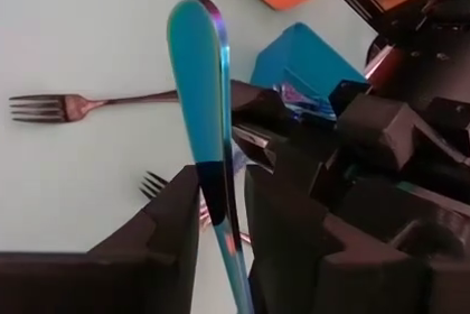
Q1. To centre the fork seen at (x=152, y=179) in the next shot, should the wrist yaw left or right?
A1. left

Q2. With only leftward moves allowed in the camera's view, which of the slim dark utensil seen at (x=55, y=108) or the fork seen at (x=152, y=179) should be moved to close the gap between them?
A2. the fork

Q3. If the slim dark utensil seen at (x=55, y=108) were moved across to the opposite side of the gripper, which way would it go in the image, left or right?
A3. right

